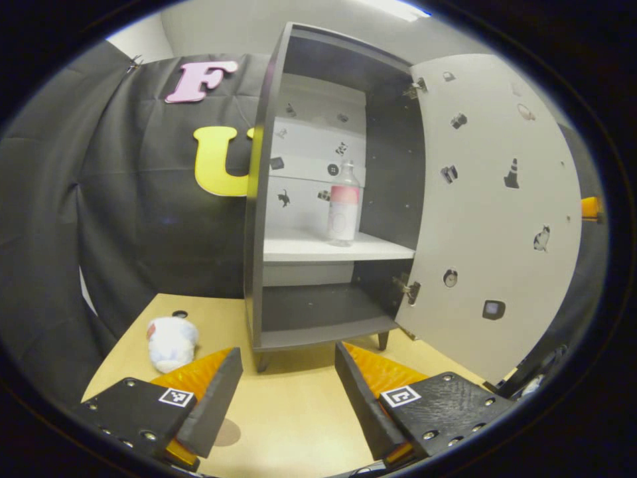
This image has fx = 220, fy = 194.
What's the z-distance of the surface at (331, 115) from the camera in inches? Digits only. 23.4
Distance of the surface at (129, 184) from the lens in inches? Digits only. 20.2
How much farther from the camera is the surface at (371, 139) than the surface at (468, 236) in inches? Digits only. 12.0
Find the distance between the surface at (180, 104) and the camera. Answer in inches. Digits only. 21.4
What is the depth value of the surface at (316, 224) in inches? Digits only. 26.1
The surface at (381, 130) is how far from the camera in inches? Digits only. 22.5
